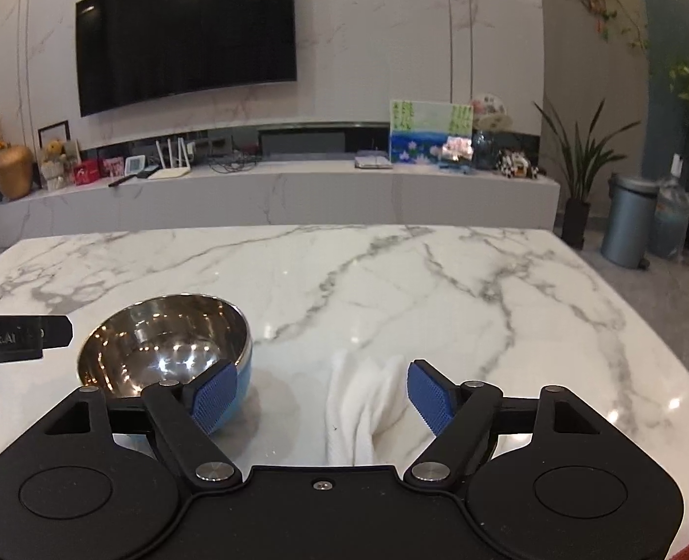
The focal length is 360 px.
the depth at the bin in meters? The camera is 1.3 m from the bin.
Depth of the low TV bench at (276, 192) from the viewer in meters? I'd say 1.5 m.
